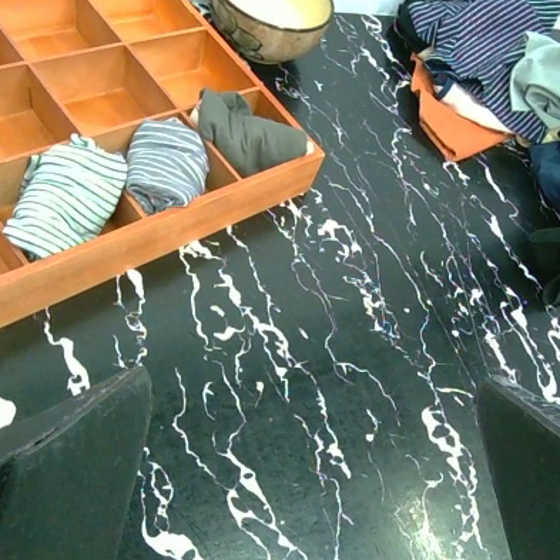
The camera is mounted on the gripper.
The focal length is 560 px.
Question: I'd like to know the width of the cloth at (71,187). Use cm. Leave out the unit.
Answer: 5.8

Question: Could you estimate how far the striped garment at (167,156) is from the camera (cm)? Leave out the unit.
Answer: 41.1

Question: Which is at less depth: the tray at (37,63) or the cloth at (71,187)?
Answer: cloth

